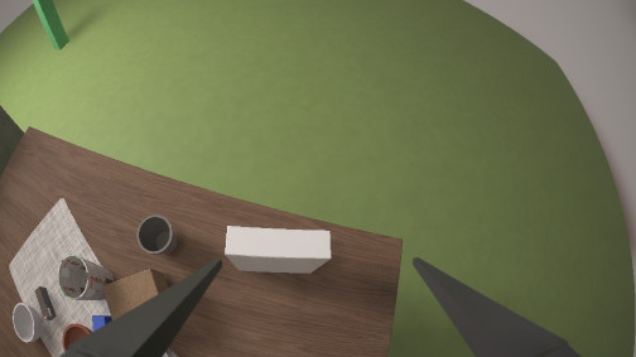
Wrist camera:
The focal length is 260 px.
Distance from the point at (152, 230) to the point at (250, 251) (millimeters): 192mm
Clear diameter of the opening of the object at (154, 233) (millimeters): 47mm
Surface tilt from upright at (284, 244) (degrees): 90 deg
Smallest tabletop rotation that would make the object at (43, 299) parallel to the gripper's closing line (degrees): 50 deg
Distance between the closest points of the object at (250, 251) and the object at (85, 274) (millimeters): 193mm
